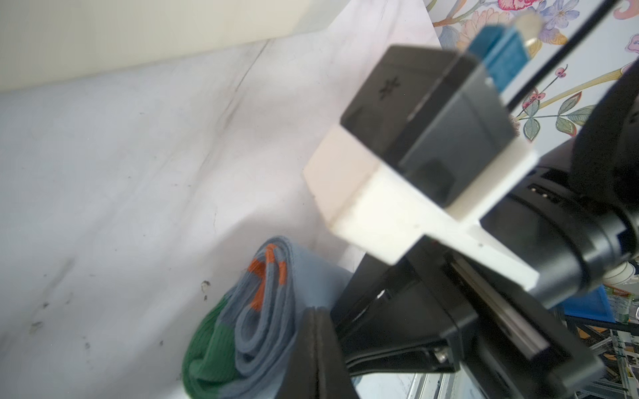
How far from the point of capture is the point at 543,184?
112mm

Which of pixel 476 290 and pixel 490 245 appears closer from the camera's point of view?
pixel 490 245

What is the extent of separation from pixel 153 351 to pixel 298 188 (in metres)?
0.12

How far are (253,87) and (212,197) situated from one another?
3.29 inches

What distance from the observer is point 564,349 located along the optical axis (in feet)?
0.23

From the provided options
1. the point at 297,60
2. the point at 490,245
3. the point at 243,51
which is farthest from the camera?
the point at 297,60

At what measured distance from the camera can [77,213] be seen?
0.317 ft

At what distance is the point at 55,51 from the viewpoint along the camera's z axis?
0.09m

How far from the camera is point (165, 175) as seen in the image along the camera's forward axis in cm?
12.0

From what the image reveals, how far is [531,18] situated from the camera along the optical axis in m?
0.45

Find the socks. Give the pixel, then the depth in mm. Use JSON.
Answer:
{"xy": [252, 321], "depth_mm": 107}

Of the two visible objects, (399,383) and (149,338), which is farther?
(399,383)

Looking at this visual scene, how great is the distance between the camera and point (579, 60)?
439 millimetres

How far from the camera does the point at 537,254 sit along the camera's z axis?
9.8cm

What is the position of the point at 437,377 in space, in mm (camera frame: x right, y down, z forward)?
(129, 184, 239)

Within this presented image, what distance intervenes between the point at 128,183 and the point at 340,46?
236 mm

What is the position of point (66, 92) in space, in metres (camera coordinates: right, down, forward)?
(-0.114, -0.044, 0.102)

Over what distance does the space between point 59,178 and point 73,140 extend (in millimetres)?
17
